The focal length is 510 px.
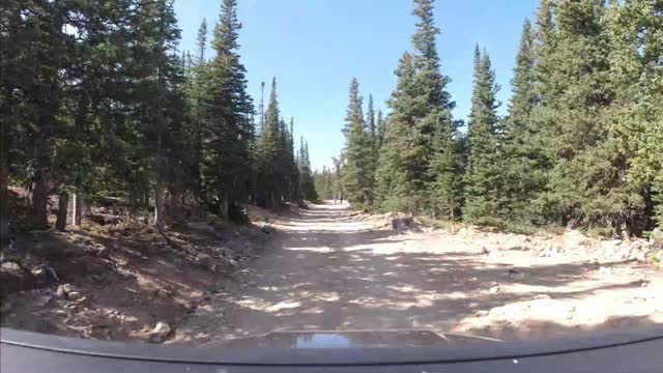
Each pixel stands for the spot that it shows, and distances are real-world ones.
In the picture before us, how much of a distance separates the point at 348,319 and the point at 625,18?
14.3 metres

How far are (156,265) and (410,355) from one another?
1171cm

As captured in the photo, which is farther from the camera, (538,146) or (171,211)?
(538,146)

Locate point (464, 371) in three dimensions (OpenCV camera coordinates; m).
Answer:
(0.54, 0.75, 2.06)

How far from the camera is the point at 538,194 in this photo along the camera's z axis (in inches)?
1070

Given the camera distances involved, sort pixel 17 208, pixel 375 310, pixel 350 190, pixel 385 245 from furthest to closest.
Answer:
pixel 350 190
pixel 385 245
pixel 375 310
pixel 17 208

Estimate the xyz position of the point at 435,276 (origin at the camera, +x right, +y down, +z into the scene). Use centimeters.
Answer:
(288, 248, 1400)

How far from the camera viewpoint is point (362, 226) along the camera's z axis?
119 ft

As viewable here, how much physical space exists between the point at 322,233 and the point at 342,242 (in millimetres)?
6153

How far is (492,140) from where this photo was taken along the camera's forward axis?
2772 cm

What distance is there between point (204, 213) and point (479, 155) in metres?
15.5

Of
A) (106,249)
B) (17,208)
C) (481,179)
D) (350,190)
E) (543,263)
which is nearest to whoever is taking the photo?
(17,208)

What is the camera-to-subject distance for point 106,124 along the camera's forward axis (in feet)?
35.7

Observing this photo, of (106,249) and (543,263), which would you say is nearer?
(106,249)

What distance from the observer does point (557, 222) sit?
93.2 feet

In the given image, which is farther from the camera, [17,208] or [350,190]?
[350,190]

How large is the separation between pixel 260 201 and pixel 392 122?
72.4ft

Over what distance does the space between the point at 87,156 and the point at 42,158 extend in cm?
250

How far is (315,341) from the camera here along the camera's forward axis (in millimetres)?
3100

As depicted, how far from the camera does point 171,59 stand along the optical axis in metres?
20.0

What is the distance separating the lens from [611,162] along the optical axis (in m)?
20.8

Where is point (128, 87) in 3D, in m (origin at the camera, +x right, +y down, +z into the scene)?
(-4.73, -2.31, 11.83)

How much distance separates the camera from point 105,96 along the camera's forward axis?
35.2 feet
